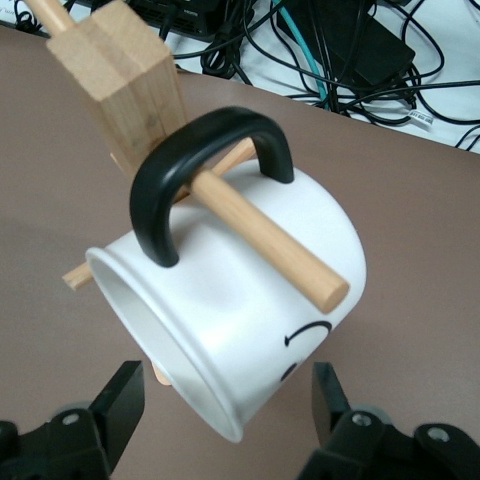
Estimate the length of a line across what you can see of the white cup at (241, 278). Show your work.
Physical size ~ 7.7 cm
Opposite edges: (179, 203), (307, 357)
Apparent size = sqrt((307 - 179)**2 + (357 - 203)**2) = 200 px
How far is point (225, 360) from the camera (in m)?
0.123
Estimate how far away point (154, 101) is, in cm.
11.1
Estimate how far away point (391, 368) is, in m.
0.407
